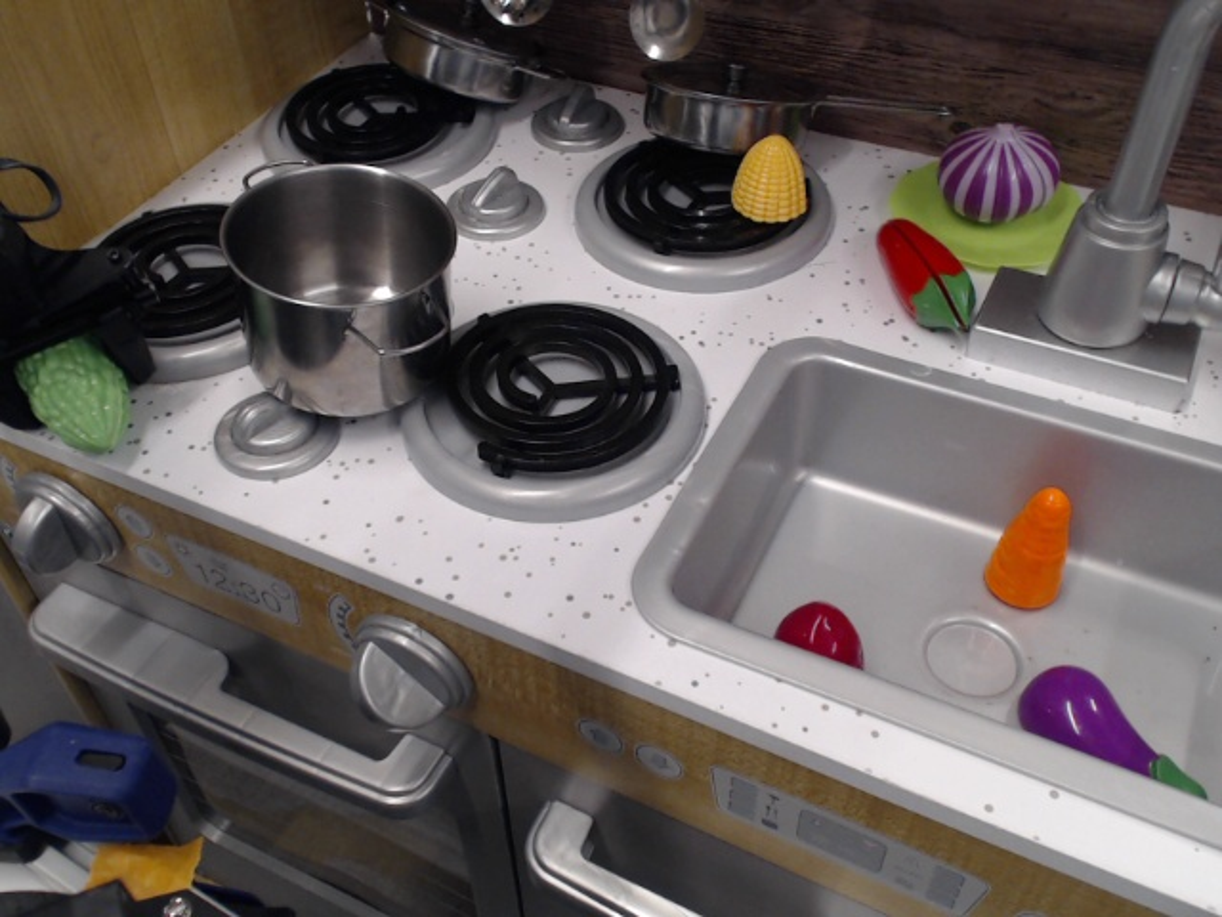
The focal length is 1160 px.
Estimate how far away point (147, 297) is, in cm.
49.0
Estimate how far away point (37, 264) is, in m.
0.474
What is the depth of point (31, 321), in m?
0.464
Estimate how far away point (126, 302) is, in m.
0.487
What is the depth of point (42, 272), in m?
0.472
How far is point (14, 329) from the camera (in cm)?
46.1
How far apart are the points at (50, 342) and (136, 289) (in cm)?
4.3
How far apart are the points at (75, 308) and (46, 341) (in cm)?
1.8
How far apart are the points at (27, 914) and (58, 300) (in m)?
0.315
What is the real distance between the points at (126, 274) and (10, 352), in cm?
6.0
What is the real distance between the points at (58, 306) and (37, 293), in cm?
0.9
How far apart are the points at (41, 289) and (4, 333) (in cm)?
2.3
